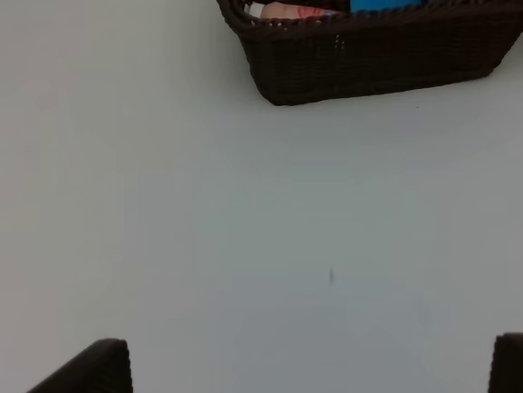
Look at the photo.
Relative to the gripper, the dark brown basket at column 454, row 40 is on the right.
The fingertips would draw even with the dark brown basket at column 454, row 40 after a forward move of 10.9in.
